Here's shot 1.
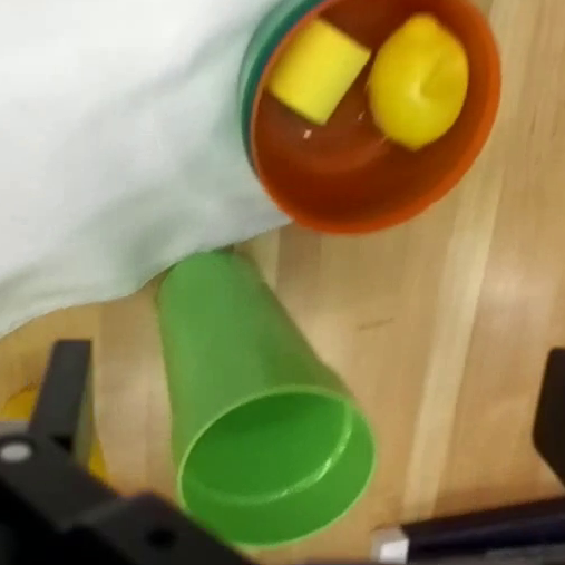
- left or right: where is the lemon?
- Right.
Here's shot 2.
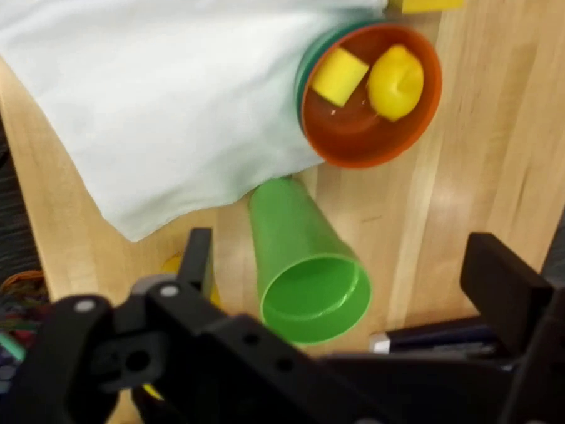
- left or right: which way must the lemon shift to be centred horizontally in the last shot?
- Left.
